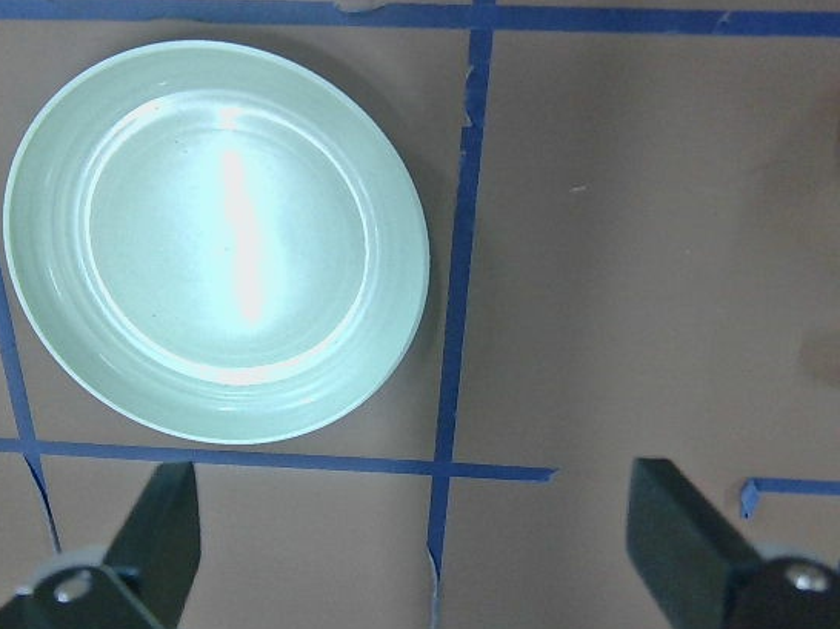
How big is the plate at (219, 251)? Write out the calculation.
Actual span: about 19.5 cm
Edge pixels: (5, 241), (426, 241)
Apparent span = 426 - 5 = 421 px
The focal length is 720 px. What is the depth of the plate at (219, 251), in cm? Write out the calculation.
Depth = focal length * actual span / apparent span = 720 * 19.5 / 421 = 33.3 cm
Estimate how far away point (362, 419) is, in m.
0.392
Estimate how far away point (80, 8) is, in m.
0.312
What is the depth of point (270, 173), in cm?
33.1
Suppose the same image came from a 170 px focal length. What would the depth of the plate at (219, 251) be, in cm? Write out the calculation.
Depth = focal length * actual span / apparent span = 170 * 19.5 / 421 = 7.9 cm
